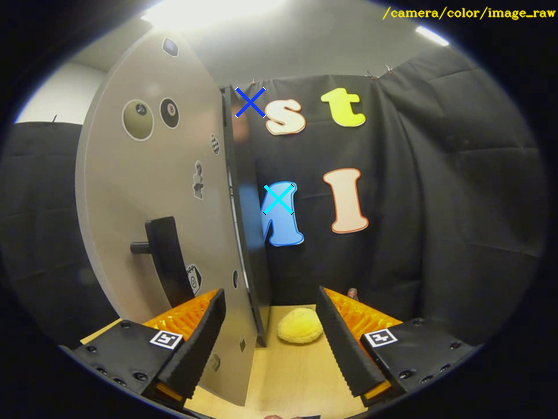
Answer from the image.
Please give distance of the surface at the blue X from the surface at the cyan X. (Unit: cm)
62.3
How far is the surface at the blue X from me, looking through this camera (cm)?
83.6
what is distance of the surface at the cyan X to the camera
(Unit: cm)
82.2
